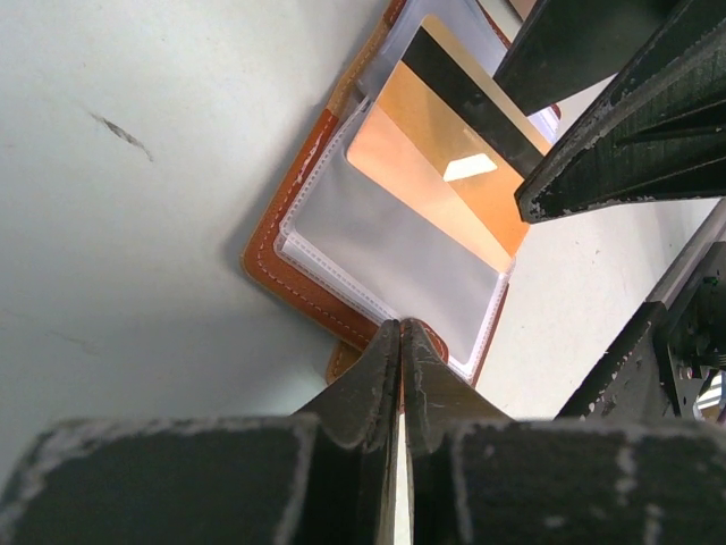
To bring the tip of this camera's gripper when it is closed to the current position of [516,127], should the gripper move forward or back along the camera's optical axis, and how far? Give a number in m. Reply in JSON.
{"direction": "forward", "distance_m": 0.027}

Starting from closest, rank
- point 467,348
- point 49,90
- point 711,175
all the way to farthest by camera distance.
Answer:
point 49,90
point 711,175
point 467,348

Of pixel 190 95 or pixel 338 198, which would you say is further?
pixel 338 198

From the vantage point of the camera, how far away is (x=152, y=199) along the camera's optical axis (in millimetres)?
121

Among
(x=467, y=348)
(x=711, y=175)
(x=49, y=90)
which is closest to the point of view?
(x=49, y=90)

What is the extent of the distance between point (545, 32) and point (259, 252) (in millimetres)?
116

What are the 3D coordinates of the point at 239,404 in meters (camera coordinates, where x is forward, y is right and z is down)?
(0.131, -0.032, 0.035)

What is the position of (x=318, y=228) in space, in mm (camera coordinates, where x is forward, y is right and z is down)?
(144, -13, -13)

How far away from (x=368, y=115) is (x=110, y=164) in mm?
73

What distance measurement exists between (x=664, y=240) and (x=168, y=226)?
1.172ft

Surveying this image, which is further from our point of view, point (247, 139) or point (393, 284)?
point (393, 284)

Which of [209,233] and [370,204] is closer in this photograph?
[209,233]

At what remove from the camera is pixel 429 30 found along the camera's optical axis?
0.156m

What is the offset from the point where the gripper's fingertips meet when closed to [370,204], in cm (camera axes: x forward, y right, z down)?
(0.6, -0.9, -4.0)

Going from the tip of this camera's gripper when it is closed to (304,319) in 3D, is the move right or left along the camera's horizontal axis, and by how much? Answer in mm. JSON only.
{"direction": "left", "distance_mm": 29}

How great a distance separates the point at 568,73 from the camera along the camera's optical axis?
0.167m

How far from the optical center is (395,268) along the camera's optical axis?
0.524ft

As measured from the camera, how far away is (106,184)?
11.5 centimetres

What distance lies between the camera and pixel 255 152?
139 millimetres

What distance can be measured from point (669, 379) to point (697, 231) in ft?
0.559

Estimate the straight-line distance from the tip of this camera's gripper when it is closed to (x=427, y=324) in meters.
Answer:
0.020

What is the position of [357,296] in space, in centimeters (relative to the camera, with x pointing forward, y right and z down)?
(15.0, -0.1, 0.7)

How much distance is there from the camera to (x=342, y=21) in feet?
0.531

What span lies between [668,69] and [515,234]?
0.288 ft

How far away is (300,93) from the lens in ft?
0.491

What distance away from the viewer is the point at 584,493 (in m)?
0.029

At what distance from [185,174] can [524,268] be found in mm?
156
